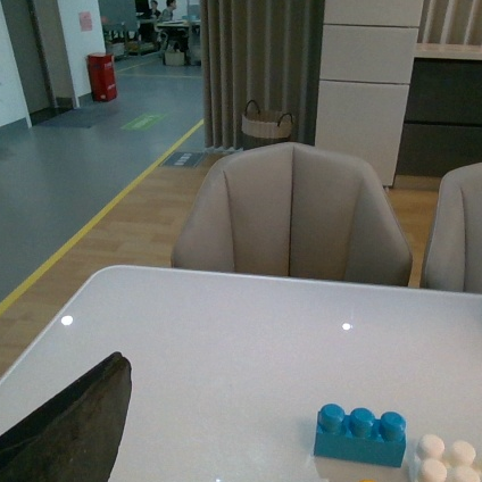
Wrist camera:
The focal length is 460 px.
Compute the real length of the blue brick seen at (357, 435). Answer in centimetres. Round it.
around 9 centimetres
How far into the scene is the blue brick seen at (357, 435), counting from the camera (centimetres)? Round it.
around 47 centimetres
